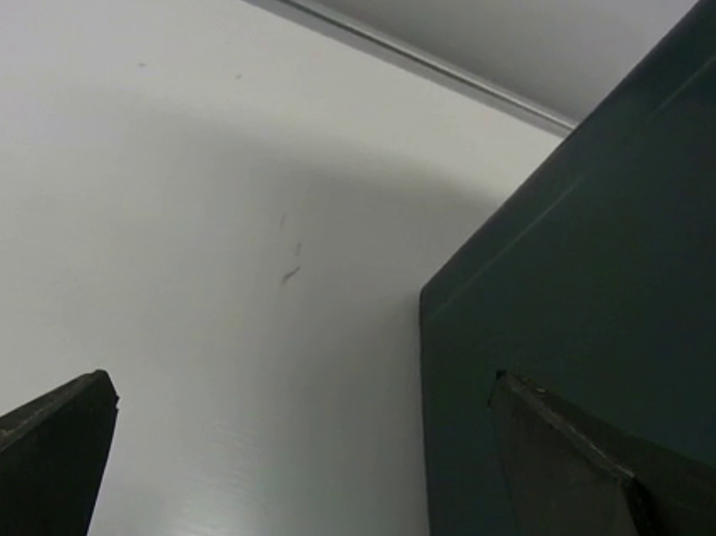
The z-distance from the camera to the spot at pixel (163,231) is 395 mm.
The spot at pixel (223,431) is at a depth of 358 mm.
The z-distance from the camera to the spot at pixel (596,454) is 94 mm.
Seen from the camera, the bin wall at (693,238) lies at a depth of 229 mm.
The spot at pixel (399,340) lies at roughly 428 mm from the camera.
